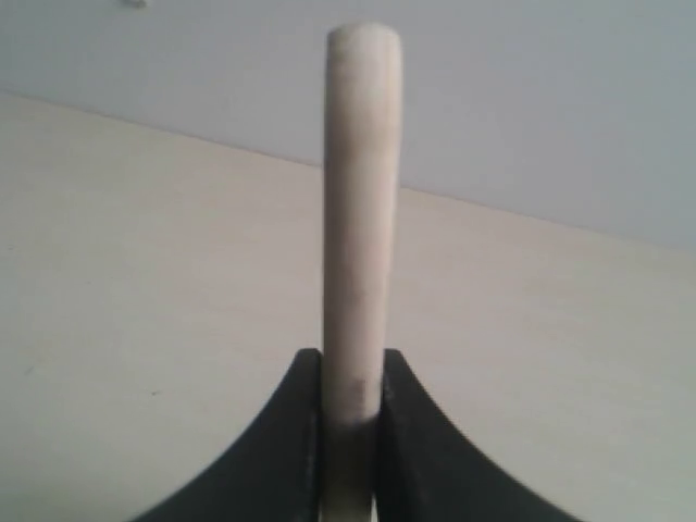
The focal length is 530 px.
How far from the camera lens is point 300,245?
444 millimetres

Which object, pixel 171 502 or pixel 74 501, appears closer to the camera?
pixel 171 502

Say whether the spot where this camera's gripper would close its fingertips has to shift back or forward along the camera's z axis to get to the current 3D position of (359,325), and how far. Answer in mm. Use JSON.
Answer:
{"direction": "back", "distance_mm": 35}

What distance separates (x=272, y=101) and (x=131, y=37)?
14.5 cm

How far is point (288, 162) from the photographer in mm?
541

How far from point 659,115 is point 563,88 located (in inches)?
3.04

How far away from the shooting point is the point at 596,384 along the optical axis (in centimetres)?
36.6

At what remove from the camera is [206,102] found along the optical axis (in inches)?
20.89

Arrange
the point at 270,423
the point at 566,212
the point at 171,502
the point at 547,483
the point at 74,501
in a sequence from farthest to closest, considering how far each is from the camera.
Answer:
the point at 566,212
the point at 547,483
the point at 74,501
the point at 270,423
the point at 171,502

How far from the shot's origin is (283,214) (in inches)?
18.66

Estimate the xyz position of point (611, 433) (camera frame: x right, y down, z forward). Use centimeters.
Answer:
(16.5, 12.0, 33.8)

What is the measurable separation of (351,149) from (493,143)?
1.412 feet

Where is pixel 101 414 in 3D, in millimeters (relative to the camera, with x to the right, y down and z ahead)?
(-140, 100, 310)

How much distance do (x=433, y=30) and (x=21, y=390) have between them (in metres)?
0.38

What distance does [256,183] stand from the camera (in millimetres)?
506

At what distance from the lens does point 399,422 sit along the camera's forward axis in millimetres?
87

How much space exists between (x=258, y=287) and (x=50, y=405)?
15.0 centimetres

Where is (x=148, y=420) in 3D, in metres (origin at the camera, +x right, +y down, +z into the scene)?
(-0.114, 0.103, 0.310)

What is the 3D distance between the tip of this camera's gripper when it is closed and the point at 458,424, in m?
0.23

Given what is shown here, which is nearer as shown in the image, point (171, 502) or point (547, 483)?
point (171, 502)

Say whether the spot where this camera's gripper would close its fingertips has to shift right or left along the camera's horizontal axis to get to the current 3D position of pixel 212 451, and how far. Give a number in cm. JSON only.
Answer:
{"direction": "left", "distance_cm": 7.4}

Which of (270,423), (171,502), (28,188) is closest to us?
(171,502)

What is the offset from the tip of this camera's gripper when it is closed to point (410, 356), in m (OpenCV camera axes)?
(0.044, 0.047, 0.247)

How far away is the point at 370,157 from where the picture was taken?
0.08 meters

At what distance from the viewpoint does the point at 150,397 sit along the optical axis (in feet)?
1.05

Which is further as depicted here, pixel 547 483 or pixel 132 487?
pixel 547 483

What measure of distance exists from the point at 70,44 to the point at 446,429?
575 millimetres
